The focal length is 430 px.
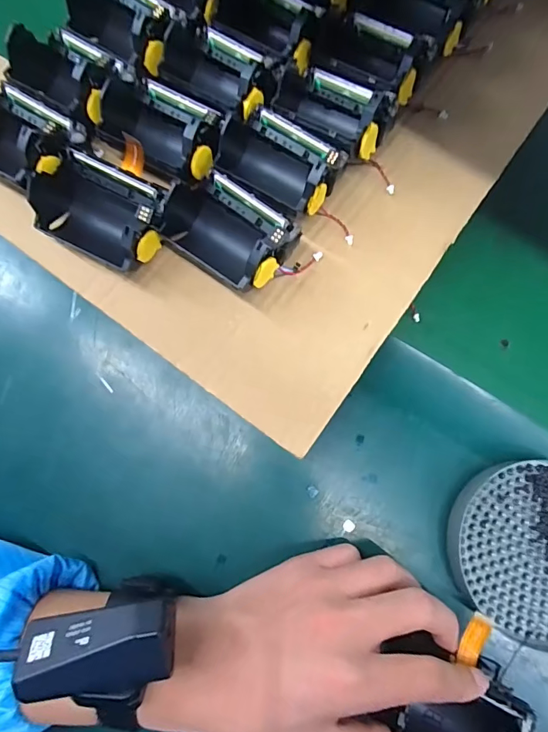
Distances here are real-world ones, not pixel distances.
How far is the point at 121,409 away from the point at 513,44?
1.306ft

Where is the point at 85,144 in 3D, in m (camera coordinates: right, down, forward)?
(-0.116, -0.136, 0.263)

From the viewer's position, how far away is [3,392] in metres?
0.312

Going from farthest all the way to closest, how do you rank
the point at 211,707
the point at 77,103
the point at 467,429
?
1. the point at 467,429
2. the point at 77,103
3. the point at 211,707

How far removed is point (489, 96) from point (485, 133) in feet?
0.104

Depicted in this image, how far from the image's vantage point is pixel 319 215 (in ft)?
0.937

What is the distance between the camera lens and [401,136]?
30.5 centimetres

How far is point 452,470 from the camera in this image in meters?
0.305

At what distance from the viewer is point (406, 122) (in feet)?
1.008

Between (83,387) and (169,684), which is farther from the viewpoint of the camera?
(83,387)

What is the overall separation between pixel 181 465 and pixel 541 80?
1.268 feet

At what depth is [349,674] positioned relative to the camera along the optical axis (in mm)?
209

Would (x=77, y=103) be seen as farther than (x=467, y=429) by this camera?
No

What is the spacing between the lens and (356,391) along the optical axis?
1.006 feet

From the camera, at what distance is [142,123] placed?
289mm

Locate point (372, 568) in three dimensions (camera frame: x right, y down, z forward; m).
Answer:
(0.059, 0.122, 0.258)

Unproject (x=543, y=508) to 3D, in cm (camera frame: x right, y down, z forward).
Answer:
(17.9, 9.4, 28.5)

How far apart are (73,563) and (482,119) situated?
1.362 ft

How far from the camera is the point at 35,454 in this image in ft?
1.021

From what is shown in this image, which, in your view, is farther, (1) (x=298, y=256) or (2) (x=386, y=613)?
(1) (x=298, y=256)

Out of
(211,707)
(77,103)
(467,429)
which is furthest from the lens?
(467,429)

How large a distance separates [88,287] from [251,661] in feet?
0.767

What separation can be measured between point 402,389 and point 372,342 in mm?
57
